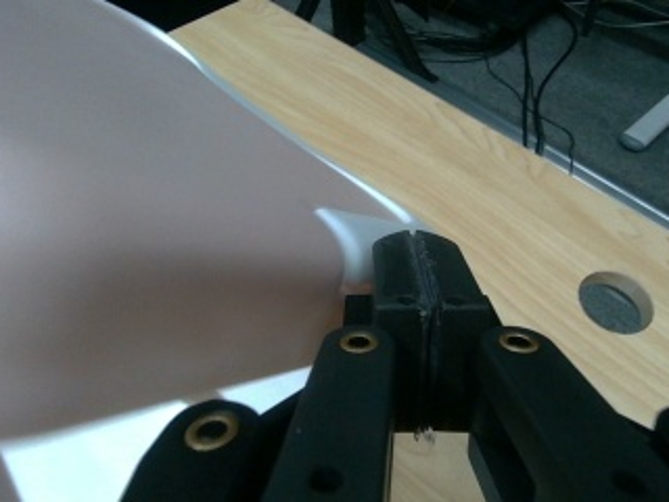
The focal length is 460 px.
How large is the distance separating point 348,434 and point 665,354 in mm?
314

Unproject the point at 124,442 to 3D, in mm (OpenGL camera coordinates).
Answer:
(-121, -111, -270)

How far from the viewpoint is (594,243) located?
333 mm

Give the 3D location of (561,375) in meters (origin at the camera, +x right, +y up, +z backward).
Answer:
(0.032, -0.018, -0.063)

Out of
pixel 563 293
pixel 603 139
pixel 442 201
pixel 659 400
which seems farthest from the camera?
pixel 603 139

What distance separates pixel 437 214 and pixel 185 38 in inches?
14.82

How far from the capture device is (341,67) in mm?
487

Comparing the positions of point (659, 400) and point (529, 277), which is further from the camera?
point (529, 277)

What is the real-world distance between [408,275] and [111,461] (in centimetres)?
25.1

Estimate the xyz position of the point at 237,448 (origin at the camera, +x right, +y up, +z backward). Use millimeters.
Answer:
(-12, -24, -56)

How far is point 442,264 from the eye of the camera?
96mm

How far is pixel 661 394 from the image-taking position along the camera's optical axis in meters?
0.266

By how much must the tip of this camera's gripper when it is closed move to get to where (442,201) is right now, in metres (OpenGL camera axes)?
(0.073, 0.049, -0.258)

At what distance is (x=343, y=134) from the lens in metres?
0.426

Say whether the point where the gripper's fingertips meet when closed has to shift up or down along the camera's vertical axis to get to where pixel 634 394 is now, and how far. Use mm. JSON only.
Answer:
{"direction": "down", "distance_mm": 81}

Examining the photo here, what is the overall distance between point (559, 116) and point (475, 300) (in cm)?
144.0

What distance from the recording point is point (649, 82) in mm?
1360

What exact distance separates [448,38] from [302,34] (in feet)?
3.973

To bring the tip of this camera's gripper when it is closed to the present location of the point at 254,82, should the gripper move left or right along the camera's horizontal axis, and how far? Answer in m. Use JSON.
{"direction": "left", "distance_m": 0.100}

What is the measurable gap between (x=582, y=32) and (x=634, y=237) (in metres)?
1.554

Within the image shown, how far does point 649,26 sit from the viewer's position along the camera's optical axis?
152.4cm

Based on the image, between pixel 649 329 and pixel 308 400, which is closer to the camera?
pixel 308 400

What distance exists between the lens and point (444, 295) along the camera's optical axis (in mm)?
83

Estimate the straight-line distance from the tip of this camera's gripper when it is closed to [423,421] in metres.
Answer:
0.037

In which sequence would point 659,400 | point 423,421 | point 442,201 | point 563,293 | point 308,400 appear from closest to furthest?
point 308,400
point 423,421
point 659,400
point 563,293
point 442,201

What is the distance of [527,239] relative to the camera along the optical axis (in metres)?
0.340

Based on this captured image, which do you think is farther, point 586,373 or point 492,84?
point 492,84
